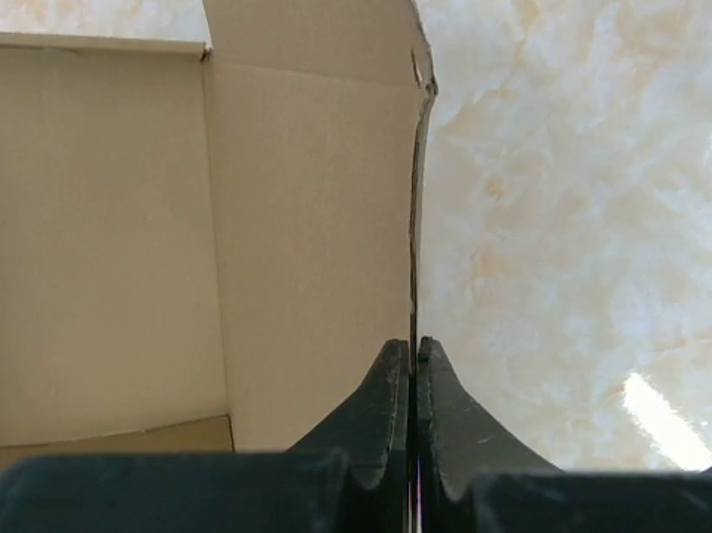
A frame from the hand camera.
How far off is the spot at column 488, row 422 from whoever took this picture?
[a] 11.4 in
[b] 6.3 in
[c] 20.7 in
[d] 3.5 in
d

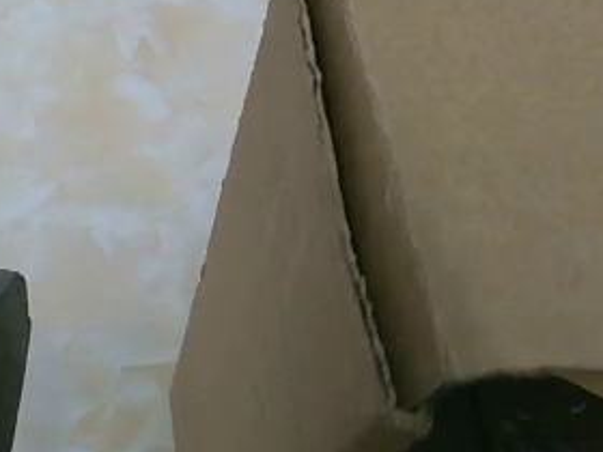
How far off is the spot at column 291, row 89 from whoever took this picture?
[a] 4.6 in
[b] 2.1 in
a

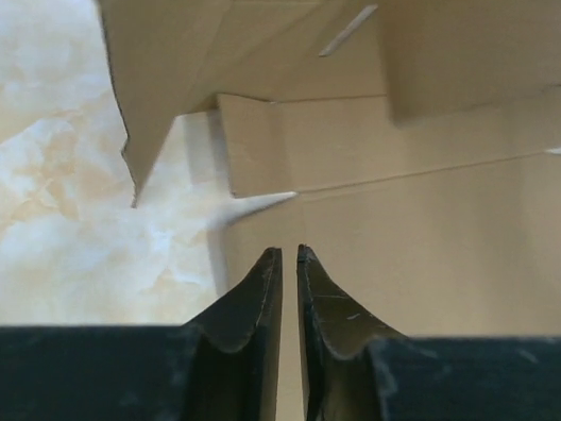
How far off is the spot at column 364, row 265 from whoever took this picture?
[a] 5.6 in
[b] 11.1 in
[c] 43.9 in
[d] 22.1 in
b

